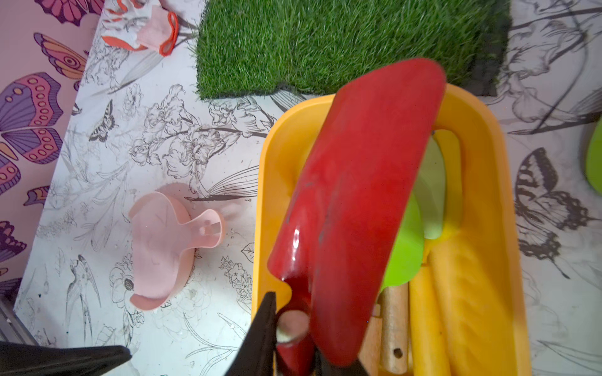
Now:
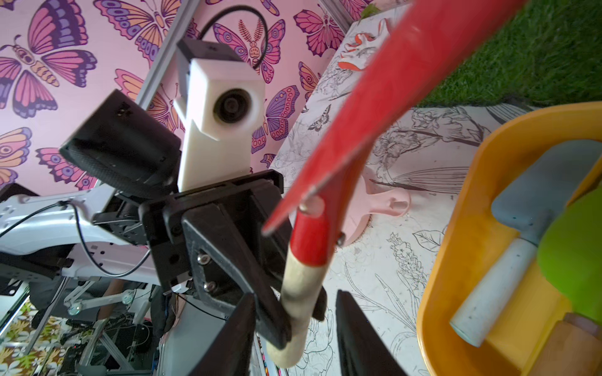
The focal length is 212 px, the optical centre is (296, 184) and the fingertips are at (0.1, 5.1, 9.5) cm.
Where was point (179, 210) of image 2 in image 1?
out of view
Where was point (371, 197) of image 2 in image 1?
[185, 227]
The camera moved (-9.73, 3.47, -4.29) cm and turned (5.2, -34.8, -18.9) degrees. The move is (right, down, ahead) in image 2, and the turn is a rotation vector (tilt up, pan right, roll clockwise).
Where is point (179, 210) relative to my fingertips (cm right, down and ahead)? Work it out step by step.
Match in image 1: out of view, so can't triangulate
Depth by eye ≈ 10.9 cm
Right of the camera = (x − centre x) × depth ÷ focal length = (179 − 296) × 10.9 ÷ 212 = -6.0 cm
Down from the camera = (y − centre y) × depth ÷ focal length = (210 − 184) × 10.9 ÷ 212 = 1.3 cm
Offset = (right, down, depth) − fingertips = (-6.0, 1.3, 10.9) − (0.1, 5.1, 9.5) = (-6.1, -3.8, 1.4) cm
Between the fingers? no
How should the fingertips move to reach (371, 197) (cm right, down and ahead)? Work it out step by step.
Match in image 1: (185, 227)
Lens distortion: small
Corrected for the turn = (185, 227) rotated by (-5.2, 34.8, 18.9) degrees = (310, 227)
Disparity in x = 310 − 371 = -61 px
Pixels from centre = 310 − 296 = 14 px
Depth = (focal length × move right − pixels from centre × move ahead) ÷ disparity = (212 × (-9.73) − 14 × (-4.29)) ÷ (-61) = (-2062.76 − (-60.06)) ÷ (-61) = -2002.7 ÷ (-61) = 32.8 cm
Right of the camera = (x − centre x) × depth ÷ focal length = (371 − 296) × 32.8 ÷ 212 = 11.6 cm
Down from the camera = (y − centre y) × depth ÷ focal length = (197 − 184) × 32.8 ÷ 212 = 2.0 cm
Offset = (right, down, depth) − fingertips = (11.6, 2.0, 32.8) − (0.1, 5.1, 9.5) = (11.5, -3.1, 23.3) cm
Between the fingers? no
